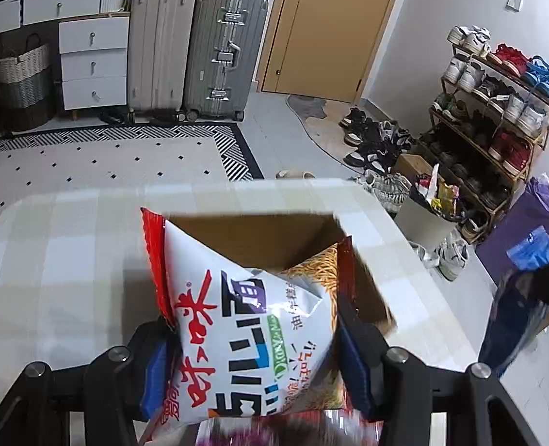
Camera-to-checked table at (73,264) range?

37.3 cm

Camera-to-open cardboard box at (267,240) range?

43.4 cm

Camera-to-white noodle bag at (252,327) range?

8.6 cm

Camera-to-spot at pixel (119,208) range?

47.7 cm

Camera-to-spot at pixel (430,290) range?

52.3 cm

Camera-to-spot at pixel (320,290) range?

10.3 cm

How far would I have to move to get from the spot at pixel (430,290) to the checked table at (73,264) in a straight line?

63.5 cm

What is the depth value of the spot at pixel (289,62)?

247.5 cm

